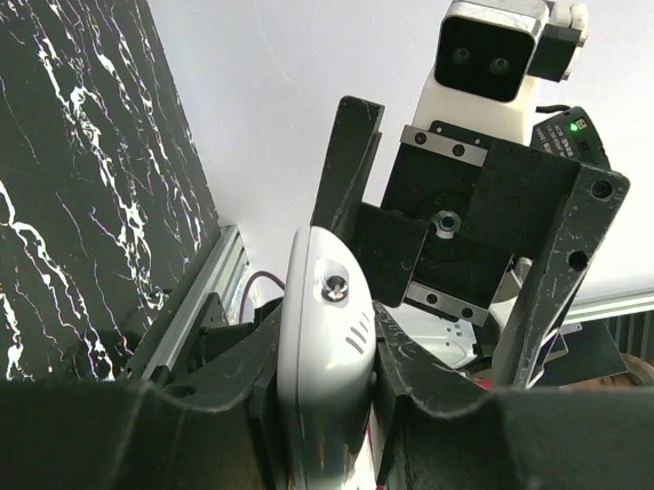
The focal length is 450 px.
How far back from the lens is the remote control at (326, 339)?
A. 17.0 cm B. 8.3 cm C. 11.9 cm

B

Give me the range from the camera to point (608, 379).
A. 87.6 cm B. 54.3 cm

A

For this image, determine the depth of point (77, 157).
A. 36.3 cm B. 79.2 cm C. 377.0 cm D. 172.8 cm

A

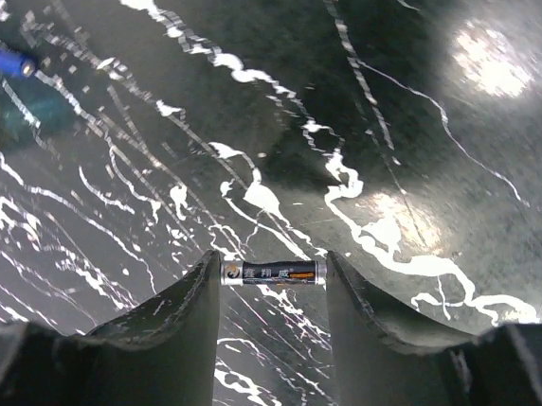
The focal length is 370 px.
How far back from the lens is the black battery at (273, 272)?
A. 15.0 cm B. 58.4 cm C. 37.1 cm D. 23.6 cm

A

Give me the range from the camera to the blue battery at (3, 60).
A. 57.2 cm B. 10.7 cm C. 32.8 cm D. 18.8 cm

D

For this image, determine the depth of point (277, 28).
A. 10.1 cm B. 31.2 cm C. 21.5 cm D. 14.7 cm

D

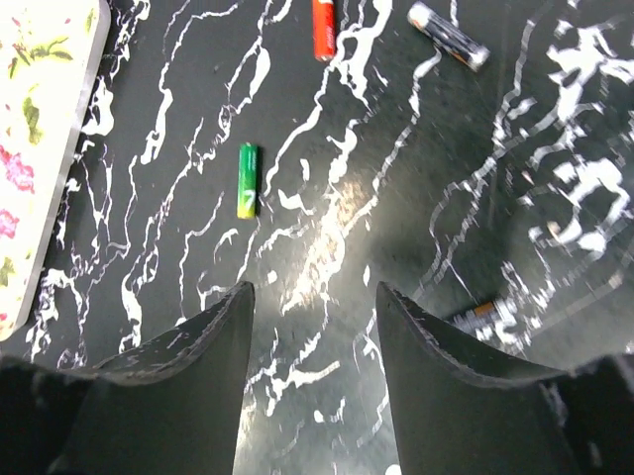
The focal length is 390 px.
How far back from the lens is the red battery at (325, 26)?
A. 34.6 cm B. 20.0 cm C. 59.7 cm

B

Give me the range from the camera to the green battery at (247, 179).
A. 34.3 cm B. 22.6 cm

B

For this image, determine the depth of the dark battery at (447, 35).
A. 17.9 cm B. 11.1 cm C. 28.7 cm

A

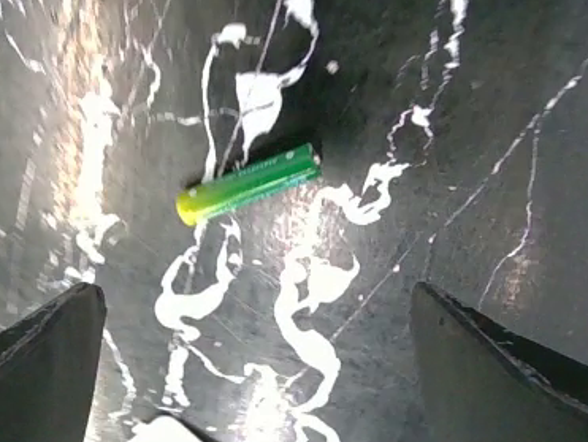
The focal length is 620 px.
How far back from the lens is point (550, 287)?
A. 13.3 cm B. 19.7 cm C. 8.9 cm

B

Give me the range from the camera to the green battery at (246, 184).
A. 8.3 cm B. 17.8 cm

B

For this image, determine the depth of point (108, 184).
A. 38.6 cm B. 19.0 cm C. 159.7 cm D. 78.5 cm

B

